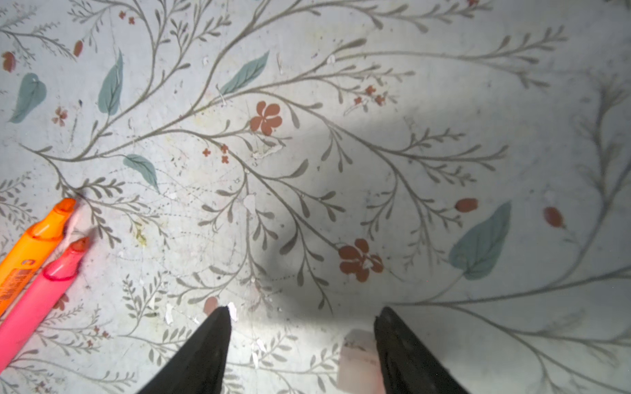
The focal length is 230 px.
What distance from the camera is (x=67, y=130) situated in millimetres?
124

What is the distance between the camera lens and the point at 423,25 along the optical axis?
0.096 m

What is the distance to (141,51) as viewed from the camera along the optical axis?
11.4 centimetres

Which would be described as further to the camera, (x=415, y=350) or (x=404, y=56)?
(x=404, y=56)

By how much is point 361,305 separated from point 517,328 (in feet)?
0.204

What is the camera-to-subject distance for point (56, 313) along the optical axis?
134mm

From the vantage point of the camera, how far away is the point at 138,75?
115 millimetres

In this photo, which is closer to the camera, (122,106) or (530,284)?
(530,284)

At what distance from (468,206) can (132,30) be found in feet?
0.597

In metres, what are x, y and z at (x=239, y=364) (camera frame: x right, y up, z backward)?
(-0.040, -0.080, -0.119)

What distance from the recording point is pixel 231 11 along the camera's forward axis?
0.106m

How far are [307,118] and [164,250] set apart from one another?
100 millimetres

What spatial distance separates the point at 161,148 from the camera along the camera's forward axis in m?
0.117

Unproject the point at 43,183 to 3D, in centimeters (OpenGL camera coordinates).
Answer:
(-16.3, 0.8, -12.9)

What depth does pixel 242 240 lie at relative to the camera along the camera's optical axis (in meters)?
0.114

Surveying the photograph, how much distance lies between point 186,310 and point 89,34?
0.152 m

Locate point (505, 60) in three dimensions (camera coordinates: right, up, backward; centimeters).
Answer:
(7.4, 5.1, -9.3)

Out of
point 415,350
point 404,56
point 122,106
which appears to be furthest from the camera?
point 122,106

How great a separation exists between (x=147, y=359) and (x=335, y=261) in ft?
0.390

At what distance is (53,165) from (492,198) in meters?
0.229

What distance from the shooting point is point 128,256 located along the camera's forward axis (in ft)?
0.407

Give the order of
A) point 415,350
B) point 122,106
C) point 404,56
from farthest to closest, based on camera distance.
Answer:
point 122,106 → point 404,56 → point 415,350

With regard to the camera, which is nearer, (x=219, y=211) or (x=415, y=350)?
(x=415, y=350)
